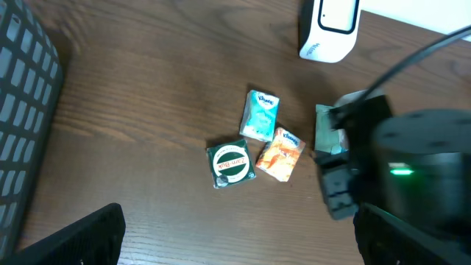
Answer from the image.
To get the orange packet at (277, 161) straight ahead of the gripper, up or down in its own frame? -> down
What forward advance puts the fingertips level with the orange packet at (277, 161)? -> 24.5 centimeters
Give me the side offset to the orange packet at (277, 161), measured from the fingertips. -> right: 6.1 centimeters
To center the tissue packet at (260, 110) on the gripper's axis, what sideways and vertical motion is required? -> right: 3.7 centimeters / down: 6.3 centimeters
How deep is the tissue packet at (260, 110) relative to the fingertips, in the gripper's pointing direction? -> 28.5 centimeters
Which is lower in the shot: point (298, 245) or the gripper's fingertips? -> point (298, 245)
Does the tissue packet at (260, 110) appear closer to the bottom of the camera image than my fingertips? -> no
